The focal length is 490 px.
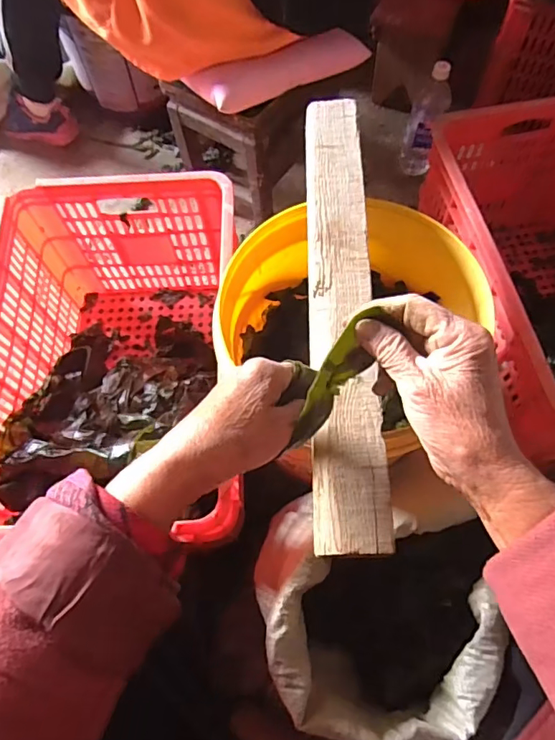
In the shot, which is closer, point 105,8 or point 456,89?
point 105,8

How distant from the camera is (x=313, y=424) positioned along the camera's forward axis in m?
0.34

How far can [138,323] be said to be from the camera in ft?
3.21

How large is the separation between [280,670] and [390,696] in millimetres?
165

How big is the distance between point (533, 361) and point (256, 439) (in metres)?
0.46

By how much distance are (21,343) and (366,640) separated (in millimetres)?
631

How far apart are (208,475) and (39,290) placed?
670 millimetres

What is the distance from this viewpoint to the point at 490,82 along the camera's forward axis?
1.14 m

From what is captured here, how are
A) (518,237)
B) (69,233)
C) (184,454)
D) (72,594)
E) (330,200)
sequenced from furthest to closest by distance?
1. (518,237)
2. (69,233)
3. (330,200)
4. (184,454)
5. (72,594)

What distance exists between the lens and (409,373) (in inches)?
11.76

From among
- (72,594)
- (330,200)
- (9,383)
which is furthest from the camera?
(9,383)

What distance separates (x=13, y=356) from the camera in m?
0.72

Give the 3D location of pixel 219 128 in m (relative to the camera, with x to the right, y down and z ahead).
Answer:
(-0.101, -0.424, 0.868)

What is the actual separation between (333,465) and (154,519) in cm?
18.8

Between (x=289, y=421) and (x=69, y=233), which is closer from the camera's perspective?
(x=289, y=421)

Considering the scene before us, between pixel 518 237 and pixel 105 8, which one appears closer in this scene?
pixel 105 8

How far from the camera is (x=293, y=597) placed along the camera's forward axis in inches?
21.87

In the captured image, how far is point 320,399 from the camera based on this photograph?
0.33 m

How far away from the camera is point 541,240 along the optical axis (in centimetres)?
106.6

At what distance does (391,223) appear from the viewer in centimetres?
64.0

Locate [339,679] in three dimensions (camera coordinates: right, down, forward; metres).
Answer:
(0.079, 0.392, 0.626)

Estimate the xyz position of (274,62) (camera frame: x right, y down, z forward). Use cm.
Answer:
(-0.4, -49.0, 78.8)

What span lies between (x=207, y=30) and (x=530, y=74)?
778 mm
